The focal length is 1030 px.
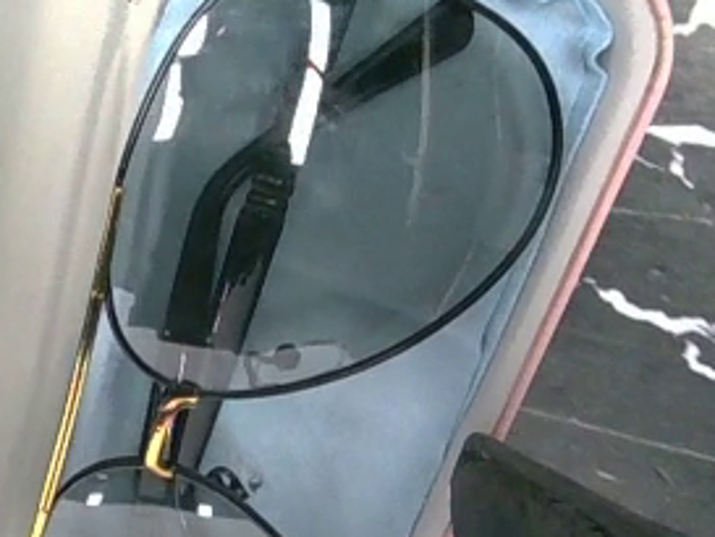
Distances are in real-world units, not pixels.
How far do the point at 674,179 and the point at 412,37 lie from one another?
46 mm

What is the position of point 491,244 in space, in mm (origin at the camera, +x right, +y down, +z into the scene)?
(20, -3, 165)

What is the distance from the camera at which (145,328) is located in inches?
6.52

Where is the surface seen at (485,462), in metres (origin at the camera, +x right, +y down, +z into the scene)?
(0.016, 0.025, 0.137)

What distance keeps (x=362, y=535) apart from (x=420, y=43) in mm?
86

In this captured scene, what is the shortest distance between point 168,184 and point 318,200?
0.076 feet

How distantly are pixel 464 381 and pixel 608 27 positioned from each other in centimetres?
5.8

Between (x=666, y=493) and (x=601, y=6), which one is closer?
(x=601, y=6)

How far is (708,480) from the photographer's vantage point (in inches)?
7.17

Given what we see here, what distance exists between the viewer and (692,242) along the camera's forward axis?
0.555 feet

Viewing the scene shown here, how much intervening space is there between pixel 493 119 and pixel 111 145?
0.187 ft

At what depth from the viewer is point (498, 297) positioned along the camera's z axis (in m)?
0.169

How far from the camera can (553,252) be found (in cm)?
16.7

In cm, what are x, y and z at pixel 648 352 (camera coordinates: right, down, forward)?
(4.5, 1.4, 17.5)

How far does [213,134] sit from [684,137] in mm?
69

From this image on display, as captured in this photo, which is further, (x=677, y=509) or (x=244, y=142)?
(x=677, y=509)

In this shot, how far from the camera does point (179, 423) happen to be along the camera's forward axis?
172mm

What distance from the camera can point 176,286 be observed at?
0.534ft

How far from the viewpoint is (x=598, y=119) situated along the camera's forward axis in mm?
161

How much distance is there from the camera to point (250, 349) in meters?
0.167

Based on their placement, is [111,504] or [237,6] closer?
[237,6]
